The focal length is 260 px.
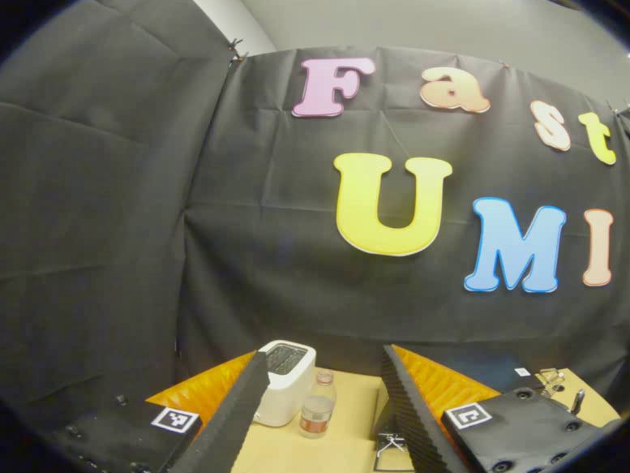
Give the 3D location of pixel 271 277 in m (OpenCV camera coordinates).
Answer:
(-0.084, 0.091, 0.489)

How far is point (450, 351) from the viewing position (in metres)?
0.411

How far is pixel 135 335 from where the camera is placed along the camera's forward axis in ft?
1.256

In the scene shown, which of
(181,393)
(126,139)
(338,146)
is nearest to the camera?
(181,393)

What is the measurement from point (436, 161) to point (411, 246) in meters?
0.194

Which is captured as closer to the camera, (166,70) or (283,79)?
(166,70)

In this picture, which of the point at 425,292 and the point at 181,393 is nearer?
the point at 181,393

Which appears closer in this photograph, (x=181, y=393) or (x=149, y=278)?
(x=181, y=393)

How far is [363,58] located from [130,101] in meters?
0.537

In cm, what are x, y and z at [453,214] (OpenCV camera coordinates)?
(25.0, -4.5, 42.0)

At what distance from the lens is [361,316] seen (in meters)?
0.450

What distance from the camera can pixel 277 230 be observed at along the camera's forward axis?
485 mm

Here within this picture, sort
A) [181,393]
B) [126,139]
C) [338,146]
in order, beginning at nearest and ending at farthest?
[181,393]
[126,139]
[338,146]

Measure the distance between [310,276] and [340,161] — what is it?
0.833ft

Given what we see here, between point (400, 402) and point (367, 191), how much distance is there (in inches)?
16.22

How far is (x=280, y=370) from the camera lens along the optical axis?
322mm

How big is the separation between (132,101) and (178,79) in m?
0.147

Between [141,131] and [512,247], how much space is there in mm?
733

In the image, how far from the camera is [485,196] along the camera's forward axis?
0.411 m

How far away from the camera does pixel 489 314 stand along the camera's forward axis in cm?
38.8

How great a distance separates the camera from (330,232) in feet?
1.517

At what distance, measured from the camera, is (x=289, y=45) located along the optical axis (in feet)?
4.057

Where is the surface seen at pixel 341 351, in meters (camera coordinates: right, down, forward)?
(0.053, 0.258, 0.465)
